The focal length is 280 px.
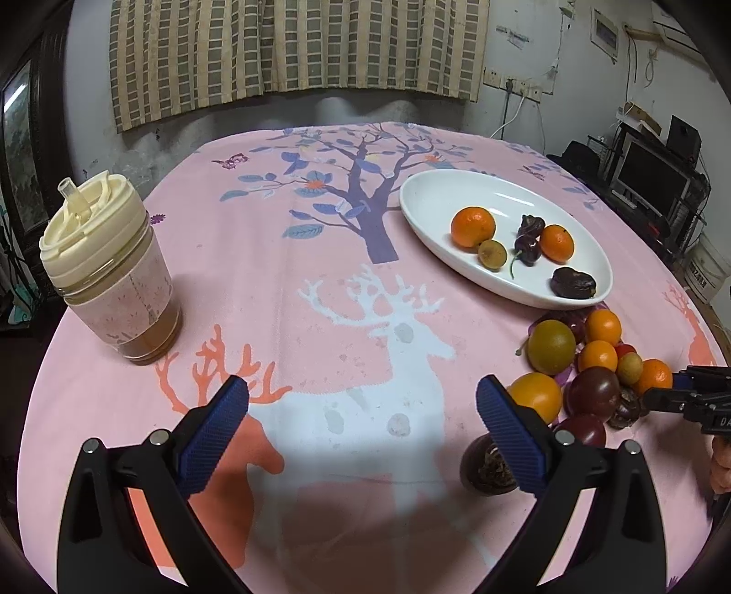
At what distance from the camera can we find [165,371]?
158 millimetres

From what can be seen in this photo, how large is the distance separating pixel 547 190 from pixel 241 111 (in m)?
1.028

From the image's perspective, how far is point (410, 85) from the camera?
802 millimetres

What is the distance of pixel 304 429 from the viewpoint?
0.141 m

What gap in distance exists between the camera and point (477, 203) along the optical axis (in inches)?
12.86

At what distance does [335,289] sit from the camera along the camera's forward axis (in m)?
0.217

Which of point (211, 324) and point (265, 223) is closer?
point (211, 324)

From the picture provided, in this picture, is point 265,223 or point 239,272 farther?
point 265,223

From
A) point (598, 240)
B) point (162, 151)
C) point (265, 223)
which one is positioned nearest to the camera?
point (265, 223)

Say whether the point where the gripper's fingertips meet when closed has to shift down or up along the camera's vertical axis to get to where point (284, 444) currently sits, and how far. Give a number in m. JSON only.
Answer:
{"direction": "down", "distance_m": 0.043}

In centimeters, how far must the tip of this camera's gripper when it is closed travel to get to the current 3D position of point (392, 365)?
4.8

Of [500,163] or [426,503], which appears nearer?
[426,503]

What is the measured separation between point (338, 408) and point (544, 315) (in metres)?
0.187

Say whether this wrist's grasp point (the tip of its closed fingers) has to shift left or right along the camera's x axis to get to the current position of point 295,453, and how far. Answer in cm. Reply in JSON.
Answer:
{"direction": "left", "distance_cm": 3.5}

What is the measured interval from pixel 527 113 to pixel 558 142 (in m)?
0.264

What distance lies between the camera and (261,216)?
0.286m

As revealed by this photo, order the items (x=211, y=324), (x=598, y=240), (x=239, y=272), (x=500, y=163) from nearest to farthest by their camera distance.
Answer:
(x=211, y=324) < (x=239, y=272) < (x=598, y=240) < (x=500, y=163)

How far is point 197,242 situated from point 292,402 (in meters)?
0.203

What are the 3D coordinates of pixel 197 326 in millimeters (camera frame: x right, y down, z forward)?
(-122, 19, 184)

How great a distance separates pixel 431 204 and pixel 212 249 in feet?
0.800

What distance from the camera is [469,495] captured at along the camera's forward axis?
0.381ft

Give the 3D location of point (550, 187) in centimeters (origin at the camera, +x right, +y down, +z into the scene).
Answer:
(38.1, -22.8, 44.0)

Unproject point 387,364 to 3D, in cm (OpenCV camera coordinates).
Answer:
(1.6, 4.0, 17.4)

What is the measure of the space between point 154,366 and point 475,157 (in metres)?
0.626

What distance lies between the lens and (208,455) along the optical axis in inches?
2.75

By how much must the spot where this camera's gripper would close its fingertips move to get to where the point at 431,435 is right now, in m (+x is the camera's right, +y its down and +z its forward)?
(0.039, 0.041, 0.012)

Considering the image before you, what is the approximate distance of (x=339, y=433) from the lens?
0.465ft
